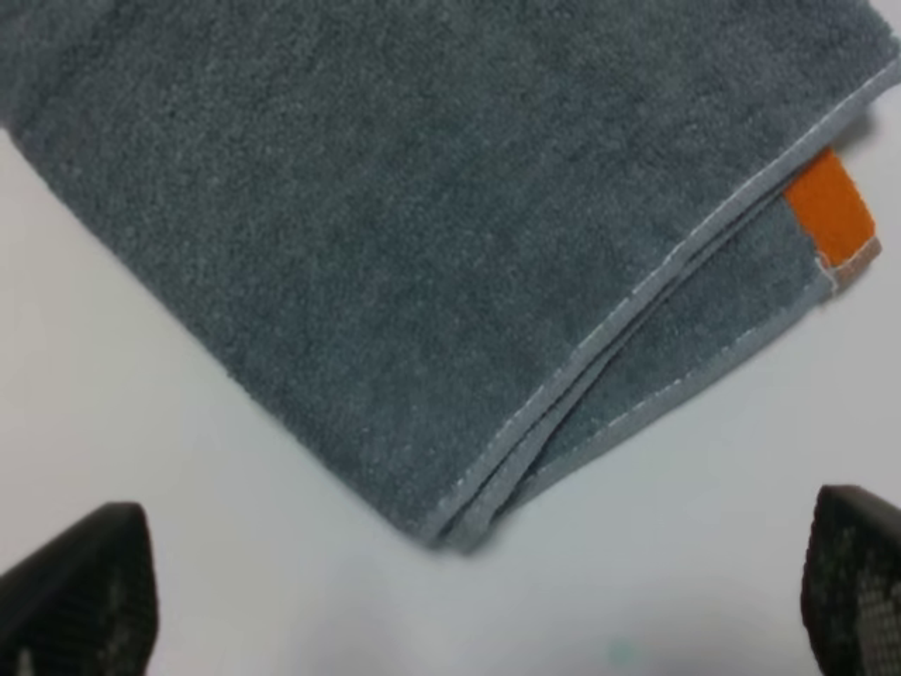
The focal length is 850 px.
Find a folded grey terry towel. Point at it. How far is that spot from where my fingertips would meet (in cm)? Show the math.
Where the fingertips would meet: pixel (481, 561), depth ≈ 12.0 cm
Folded grey terry towel: pixel (424, 240), depth ≈ 23.0 cm
Ahead = object depth − fingertip depth = 23.0 − 12.0 = 11.0 cm
Right of the fingertips ≈ -1.1 cm
Down from the fingertips ≈ -5.9 cm
Total distance = √(ahead² + right² + down²) = √(11.0² + (-1.1)² + (-5.9)²) = 12.5 cm
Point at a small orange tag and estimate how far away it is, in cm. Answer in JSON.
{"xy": [831, 211], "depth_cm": 23.5}
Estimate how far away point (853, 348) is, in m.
0.242
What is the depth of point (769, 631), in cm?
25.3
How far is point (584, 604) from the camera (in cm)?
25.0
